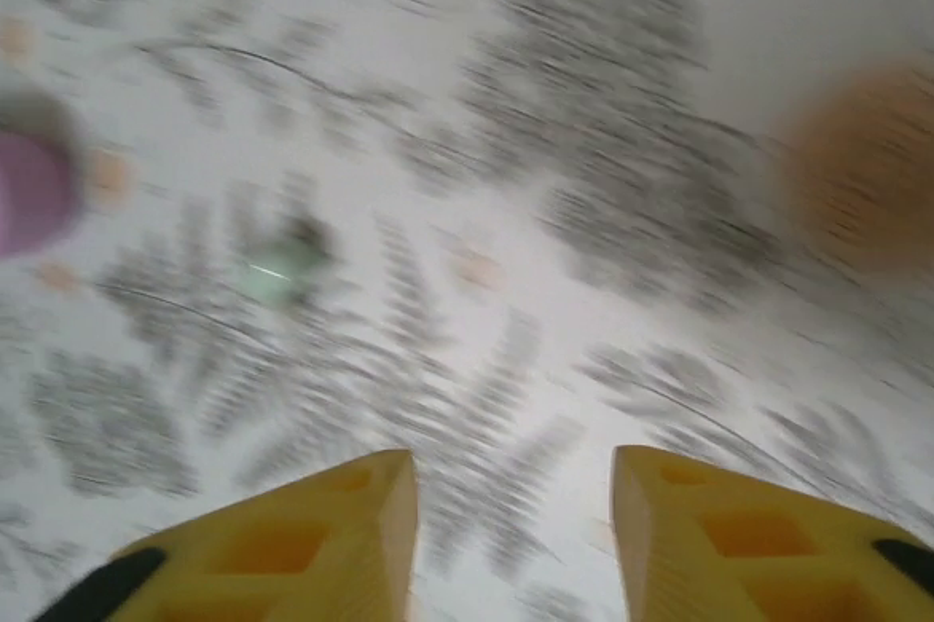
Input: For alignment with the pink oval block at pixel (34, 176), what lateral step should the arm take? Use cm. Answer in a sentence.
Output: To be in line with the pink oval block at pixel (34, 176), the fingertips should slide 14.2 cm left.
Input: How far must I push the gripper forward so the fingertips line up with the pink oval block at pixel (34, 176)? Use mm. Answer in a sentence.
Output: Depth-wise, along the approach, the pink oval block at pixel (34, 176) lies in front of the fingers by 106 mm.
